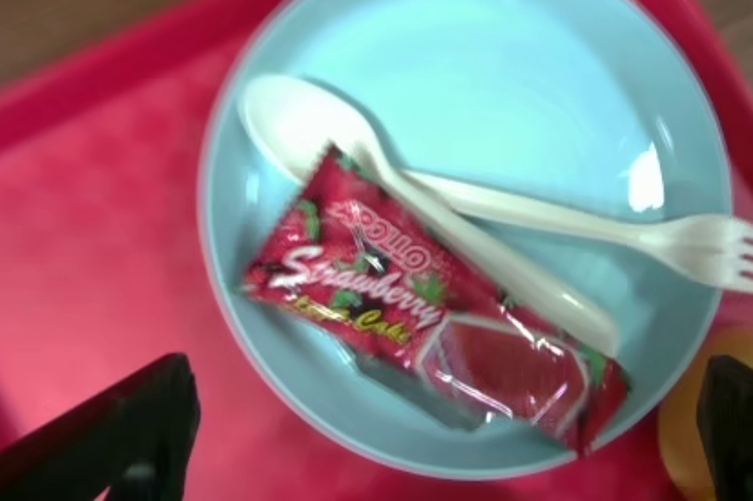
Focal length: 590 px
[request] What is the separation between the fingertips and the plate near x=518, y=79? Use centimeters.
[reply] 15.4 centimeters.
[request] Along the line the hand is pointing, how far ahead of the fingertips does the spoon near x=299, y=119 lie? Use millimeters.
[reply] 121 millimeters.
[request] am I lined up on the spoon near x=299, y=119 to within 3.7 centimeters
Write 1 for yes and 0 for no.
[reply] 0
